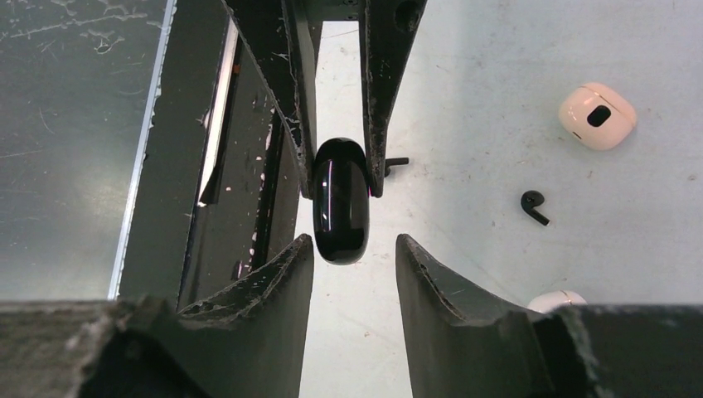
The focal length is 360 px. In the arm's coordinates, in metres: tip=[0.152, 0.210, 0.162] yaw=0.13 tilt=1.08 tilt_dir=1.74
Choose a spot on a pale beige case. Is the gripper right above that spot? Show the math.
Pale beige case: pixel (593, 94)
Going straight down, the gripper lands at: (352, 242)
Error right in the image: about 0.180 m
Error up in the image: about 0.122 m
Image right, in the arm's axes = (cos(yaw), sin(yaw)) = (cos(0.13), sin(0.13)) = (0.992, 0.130)
Image up, in the arm's axes = (-sin(yaw), cos(yaw)) = (-0.130, 0.992)
Move = error right * image right + error up * image up = 0.180 * (0.992, 0.130) + 0.122 * (-0.130, 0.992) = (0.163, 0.144) m
New position = tip + move = (0.152, 0.210) + (0.163, 0.144) = (0.315, 0.354) m
Length of the move = sqrt(0.163^2 + 0.144^2) = 0.217 m
Lined up (within 0.02 m)? 0.217 >= 0.02, so no
